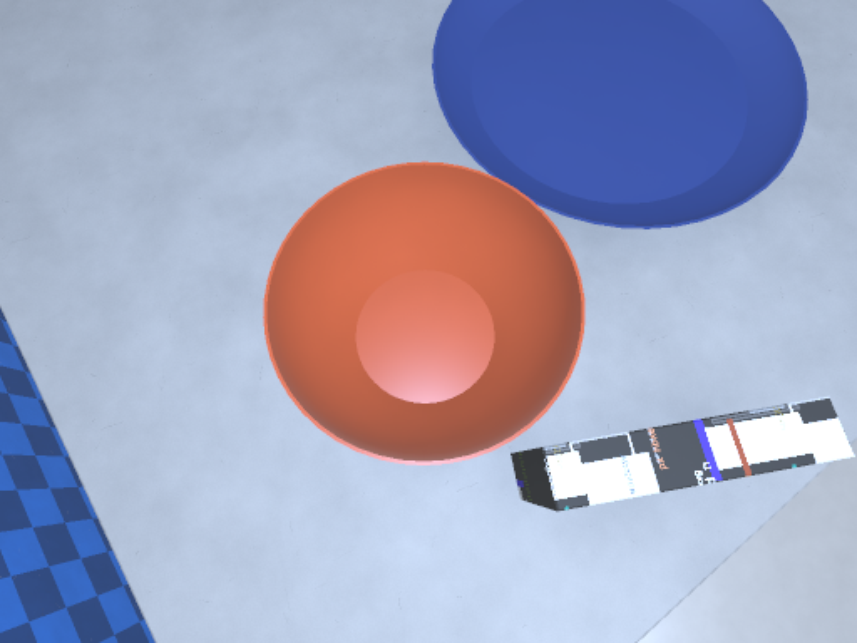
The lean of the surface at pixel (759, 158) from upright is 58 deg.
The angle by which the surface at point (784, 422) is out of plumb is 90 deg.
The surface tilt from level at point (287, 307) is 70 deg.
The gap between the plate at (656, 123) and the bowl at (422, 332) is 3.8 cm.
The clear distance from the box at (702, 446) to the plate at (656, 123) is 12.1 cm.
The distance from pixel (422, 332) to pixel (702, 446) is 16.7 cm.
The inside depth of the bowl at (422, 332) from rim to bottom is 6.7 cm.
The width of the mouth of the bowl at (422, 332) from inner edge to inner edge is 16.3 cm.
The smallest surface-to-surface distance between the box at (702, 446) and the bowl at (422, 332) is 0.9 cm.
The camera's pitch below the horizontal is 72 deg.
